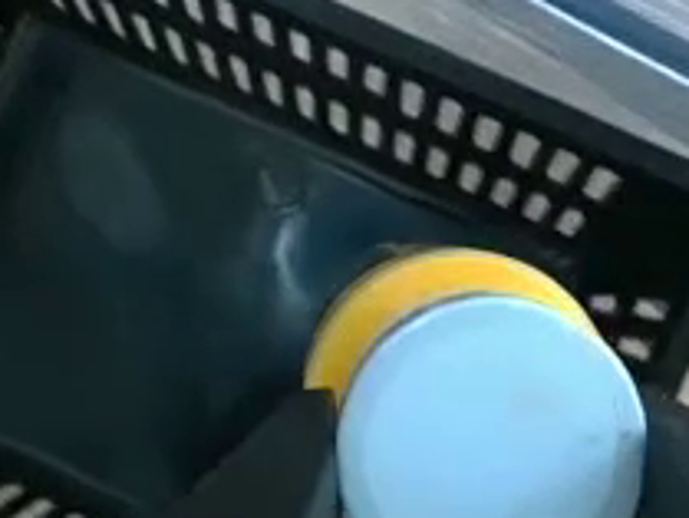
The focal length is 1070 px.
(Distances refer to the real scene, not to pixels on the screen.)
distance the spot at pixel (169, 324) and the spot at pixel (476, 489)
A rough figure will do.
14 centimeters
distance the spot at pixel (512, 298) and the spot at pixel (595, 206)
A rough figure will do.
10 centimeters
distance the spot at pixel (466, 110) and the spot at pixel (222, 239)
A rough figure will do.
7 centimeters
How far is the spot at pixel (476, 489) from me, looking through this camera? A rough figure will do.
9 centimeters
is the camera less than 30 centimeters away from the spot at pixel (595, 206)
Reply YES or NO.
YES
From where this photo was taken, how far away is the spot at pixel (512, 298)? A rough figure will do.
9 centimeters
